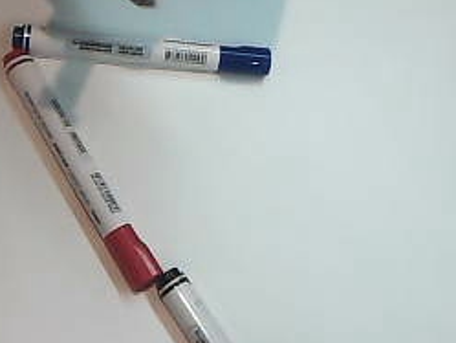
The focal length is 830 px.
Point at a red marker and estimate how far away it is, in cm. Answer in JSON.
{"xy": [94, 191], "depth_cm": 42.1}
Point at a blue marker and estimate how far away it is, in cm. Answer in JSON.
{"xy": [167, 54], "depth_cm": 48.2}
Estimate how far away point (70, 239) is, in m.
0.420
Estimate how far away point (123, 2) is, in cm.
49.6
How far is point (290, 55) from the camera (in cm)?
51.3
